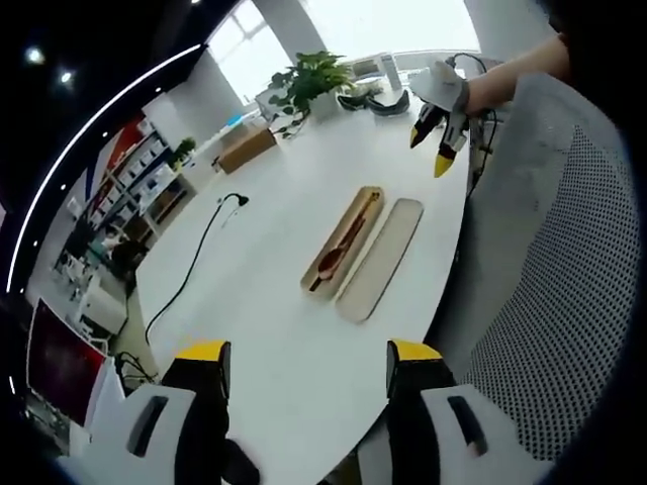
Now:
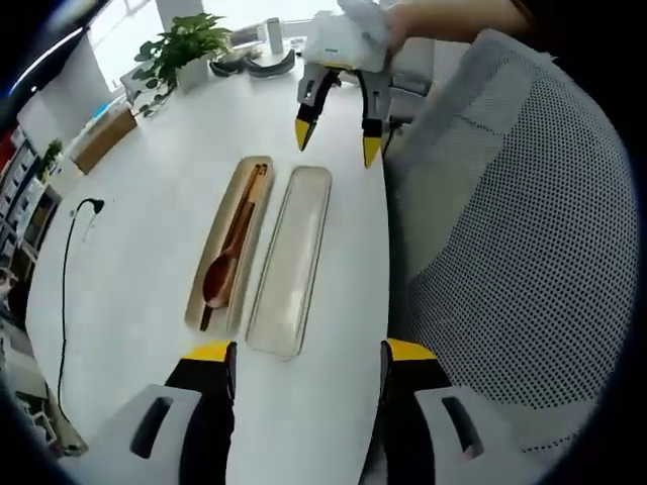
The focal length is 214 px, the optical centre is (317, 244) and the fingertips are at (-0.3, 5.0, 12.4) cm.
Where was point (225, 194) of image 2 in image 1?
[347, 210]
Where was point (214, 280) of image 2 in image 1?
[327, 263]
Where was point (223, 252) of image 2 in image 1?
[339, 247]
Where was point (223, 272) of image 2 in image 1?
[335, 259]
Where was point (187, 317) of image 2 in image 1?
[302, 281]
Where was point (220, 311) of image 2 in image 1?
[326, 282]
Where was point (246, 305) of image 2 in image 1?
[344, 282]
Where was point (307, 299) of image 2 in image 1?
[385, 285]
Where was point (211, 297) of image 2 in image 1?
[323, 272]
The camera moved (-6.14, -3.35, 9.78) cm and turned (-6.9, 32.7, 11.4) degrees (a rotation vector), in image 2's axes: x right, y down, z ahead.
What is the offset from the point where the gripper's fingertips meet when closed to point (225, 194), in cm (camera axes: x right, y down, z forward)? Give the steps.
Same point in image 1: (347, 210)
Lens distortion: too large to triangulate
Depth by eye ≈ 24.7 cm
Right of the camera ≈ -11.5 cm
Down from the camera ≈ -6.2 cm
Offset = (right, down, depth) - fingertips = (-11.5, -6.2, 24.7) - (-0.3, 5.0, 12.4) = (-11.2, -11.2, 12.3) cm
Would the fingertips close on that exact spot? no
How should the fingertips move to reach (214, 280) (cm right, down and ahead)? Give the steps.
Same point in image 1: (327, 263)
Lens distortion: too large to triangulate
Depth by eye ≈ 19.7 cm
Right of the camera ≈ -10.4 cm
Down from the camera ≈ 3.7 cm
Offset = (right, down, depth) - fingertips = (-10.4, 3.7, 19.7) - (-0.3, 5.0, 12.4) = (-10.1, -1.3, 7.3) cm
Would the fingertips close on that exact spot? no
